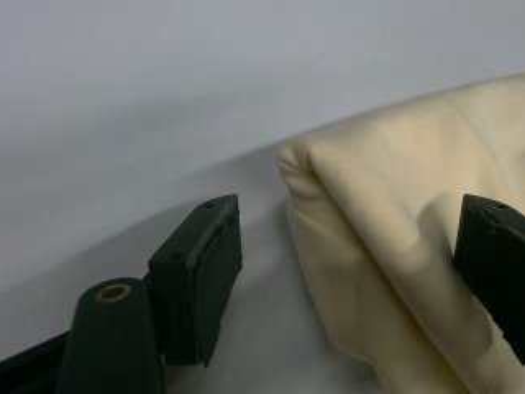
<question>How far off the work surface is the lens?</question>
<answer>112 millimetres</answer>
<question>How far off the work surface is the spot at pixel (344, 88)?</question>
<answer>0 millimetres</answer>
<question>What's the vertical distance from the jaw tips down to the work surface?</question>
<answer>18 millimetres</answer>
